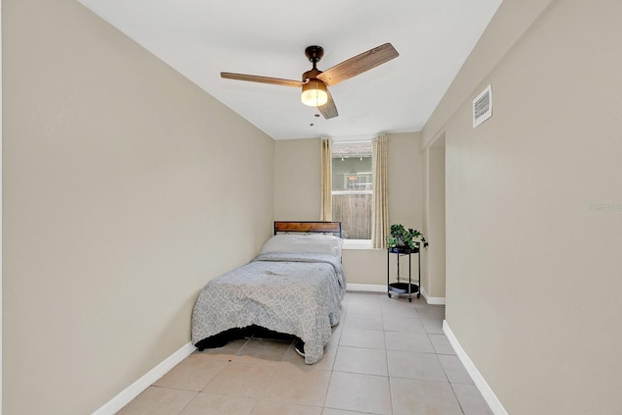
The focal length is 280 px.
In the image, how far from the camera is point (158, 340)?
2.24m

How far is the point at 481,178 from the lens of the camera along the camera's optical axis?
2.06 metres

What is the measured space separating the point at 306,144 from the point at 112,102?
3.26 metres

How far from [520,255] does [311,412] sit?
63.0 inches

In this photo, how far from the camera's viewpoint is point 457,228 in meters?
2.57

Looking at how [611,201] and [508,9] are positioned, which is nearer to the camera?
[611,201]

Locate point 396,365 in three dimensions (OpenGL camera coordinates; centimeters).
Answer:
(73, -134, -243)

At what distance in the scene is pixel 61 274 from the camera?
155cm

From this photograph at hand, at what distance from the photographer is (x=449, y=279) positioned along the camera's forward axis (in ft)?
9.53

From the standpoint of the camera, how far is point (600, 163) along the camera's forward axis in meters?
1.02

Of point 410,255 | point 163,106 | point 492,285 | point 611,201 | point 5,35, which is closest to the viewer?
point 611,201

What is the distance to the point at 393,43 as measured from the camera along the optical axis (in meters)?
2.08

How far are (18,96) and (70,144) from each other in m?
0.30

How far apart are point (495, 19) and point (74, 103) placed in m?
2.53

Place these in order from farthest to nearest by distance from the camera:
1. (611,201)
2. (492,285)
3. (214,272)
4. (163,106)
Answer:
(214,272) → (163,106) → (492,285) → (611,201)

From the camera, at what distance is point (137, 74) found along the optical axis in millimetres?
2051

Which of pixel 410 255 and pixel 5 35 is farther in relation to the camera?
pixel 410 255

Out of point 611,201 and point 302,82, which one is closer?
point 611,201

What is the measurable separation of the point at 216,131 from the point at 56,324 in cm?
215

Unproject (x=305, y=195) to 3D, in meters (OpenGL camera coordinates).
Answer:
(-0.10, 0.20, -4.87)

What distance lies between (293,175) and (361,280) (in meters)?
2.09

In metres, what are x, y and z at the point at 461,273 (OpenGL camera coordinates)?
(1.32, -0.57, -2.49)

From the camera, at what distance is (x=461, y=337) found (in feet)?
8.28
